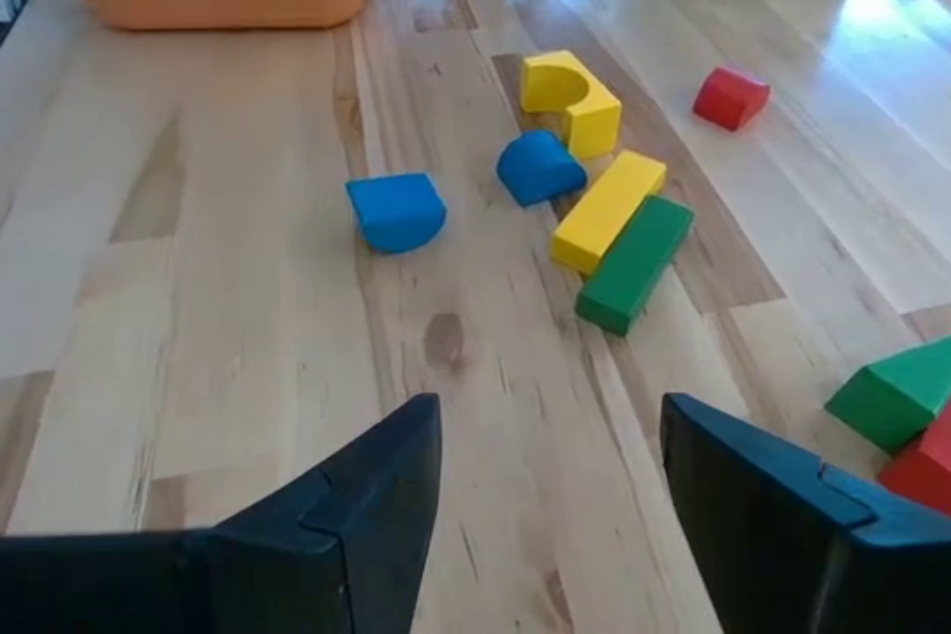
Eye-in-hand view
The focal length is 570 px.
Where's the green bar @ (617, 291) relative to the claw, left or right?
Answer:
My answer: right.
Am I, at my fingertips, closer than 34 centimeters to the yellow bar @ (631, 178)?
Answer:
yes
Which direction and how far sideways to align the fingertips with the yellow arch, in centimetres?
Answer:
Roughly 2.1 centimeters right.
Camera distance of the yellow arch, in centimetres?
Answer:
Its depth is about 32.2 centimeters.
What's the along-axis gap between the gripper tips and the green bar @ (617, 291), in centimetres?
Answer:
13.1 centimeters along the approach axis.
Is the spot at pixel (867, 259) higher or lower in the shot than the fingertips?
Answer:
In the shot, the spot at pixel (867, 259) appears higher than the fingertips.
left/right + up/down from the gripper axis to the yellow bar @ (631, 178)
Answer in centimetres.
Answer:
It's 5.2 centimeters right and 2.1 centimeters up in the gripper's frame.
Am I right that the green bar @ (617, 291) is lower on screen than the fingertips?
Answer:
No.
